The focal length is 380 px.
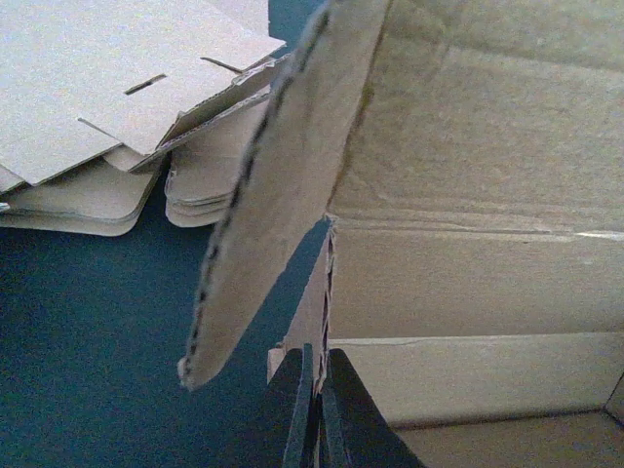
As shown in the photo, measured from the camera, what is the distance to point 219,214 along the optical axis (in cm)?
20.4

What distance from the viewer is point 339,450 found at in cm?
5.2

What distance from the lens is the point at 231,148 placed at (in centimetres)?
23.0

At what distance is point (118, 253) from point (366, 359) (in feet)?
0.428

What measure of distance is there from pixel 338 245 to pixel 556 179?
6.1 cm

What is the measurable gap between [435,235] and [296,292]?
104 mm

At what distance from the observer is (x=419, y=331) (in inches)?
6.07

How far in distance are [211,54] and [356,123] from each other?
21.8 centimetres

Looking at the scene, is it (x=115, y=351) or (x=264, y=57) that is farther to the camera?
(x=264, y=57)

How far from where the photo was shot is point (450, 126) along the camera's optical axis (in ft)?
0.280

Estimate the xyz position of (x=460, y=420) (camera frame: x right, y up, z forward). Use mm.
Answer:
(74, -92, 191)

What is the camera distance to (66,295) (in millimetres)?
173

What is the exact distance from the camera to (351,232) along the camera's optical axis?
110 millimetres

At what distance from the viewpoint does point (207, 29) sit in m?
0.273

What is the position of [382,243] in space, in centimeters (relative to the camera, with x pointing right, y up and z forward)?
(2.1, -0.2, 11.5)

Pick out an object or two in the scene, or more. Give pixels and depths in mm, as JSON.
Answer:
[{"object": "box", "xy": [468, 253], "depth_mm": 123}]

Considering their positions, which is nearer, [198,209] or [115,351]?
[115,351]

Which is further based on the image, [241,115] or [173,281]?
[241,115]
